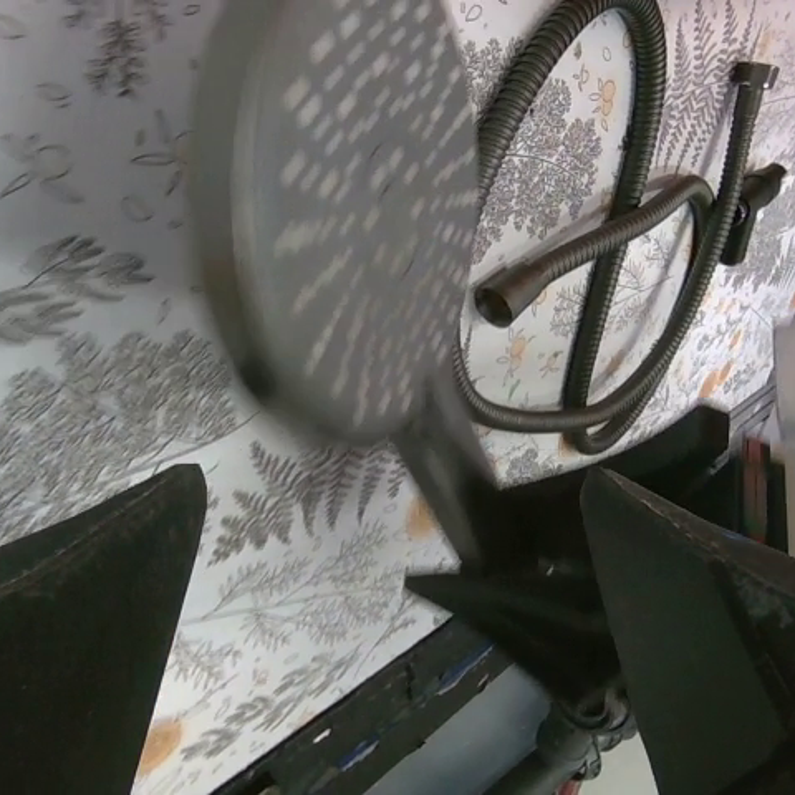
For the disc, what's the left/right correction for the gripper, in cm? left by 1.1
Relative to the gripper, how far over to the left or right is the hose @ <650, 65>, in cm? right by 12.0
